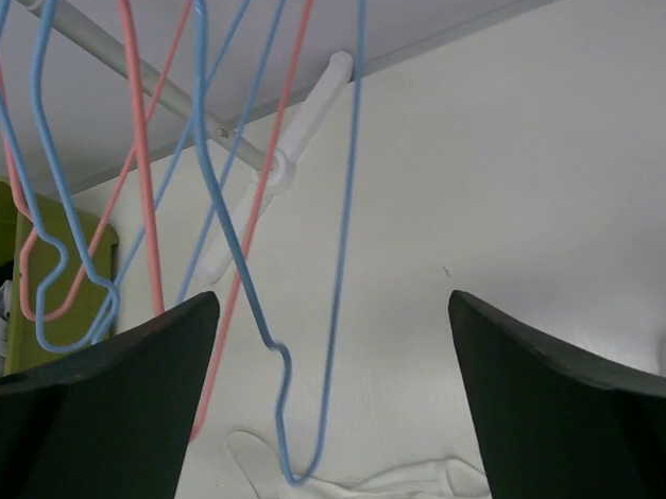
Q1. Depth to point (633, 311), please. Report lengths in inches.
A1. approximately 15.6 inches

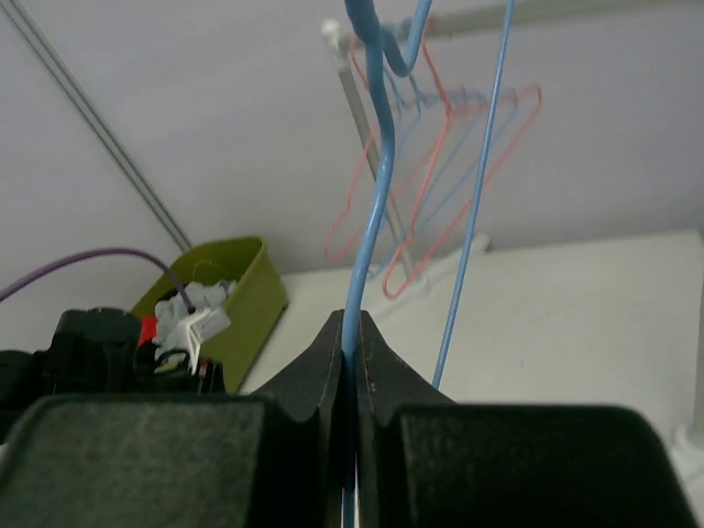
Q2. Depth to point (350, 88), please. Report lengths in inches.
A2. approximately 25.5 inches

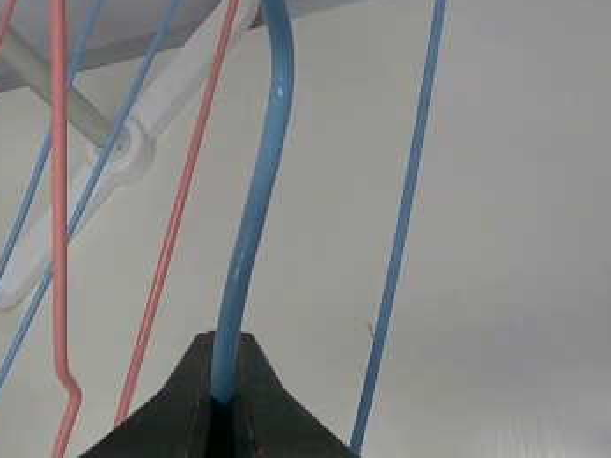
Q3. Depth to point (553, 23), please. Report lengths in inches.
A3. approximately 23.1 inches

